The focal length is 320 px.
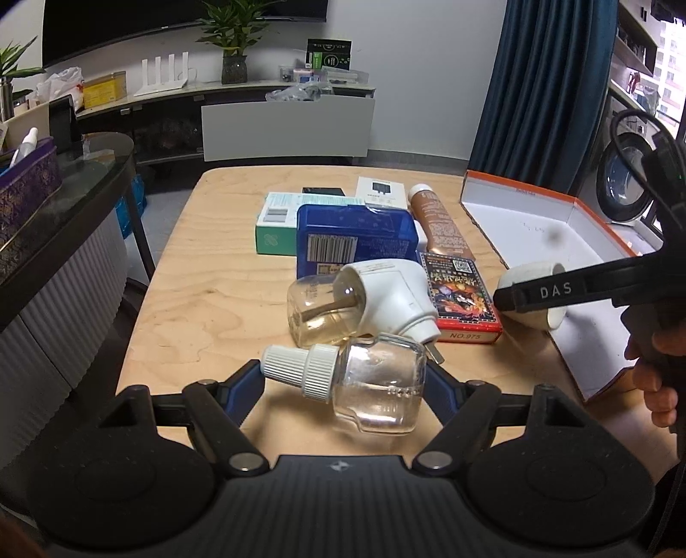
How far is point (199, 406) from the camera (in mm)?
83

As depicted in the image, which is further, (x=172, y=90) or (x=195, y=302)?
(x=172, y=90)

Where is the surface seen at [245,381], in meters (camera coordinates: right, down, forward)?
(-0.040, 0.036, 0.123)

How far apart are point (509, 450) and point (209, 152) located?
1.16 m

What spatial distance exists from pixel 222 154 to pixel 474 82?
135.9 centimetres

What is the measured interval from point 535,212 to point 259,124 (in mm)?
898

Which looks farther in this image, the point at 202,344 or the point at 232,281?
the point at 232,281

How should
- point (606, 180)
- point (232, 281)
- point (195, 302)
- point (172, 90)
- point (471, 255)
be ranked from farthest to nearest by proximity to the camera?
point (606, 180) > point (172, 90) > point (471, 255) > point (232, 281) > point (195, 302)

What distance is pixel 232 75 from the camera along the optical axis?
3.215 feet

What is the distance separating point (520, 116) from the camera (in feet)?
3.73

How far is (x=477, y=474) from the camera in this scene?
0.05m

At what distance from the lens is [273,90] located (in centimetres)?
96.5

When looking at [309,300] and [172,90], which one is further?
[172,90]

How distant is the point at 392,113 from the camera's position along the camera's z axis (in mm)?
1461

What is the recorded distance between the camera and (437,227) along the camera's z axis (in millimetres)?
314

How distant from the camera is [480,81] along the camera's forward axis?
1.34m

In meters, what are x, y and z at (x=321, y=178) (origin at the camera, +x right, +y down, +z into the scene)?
(-0.029, -0.160, 0.427)

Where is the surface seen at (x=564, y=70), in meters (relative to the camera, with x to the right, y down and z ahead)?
(0.911, -0.912, 0.822)

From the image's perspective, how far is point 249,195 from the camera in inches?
14.45

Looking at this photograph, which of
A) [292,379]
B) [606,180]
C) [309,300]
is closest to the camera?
[292,379]

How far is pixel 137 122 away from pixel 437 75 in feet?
4.66

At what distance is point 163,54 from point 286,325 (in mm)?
1505

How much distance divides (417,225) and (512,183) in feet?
0.76
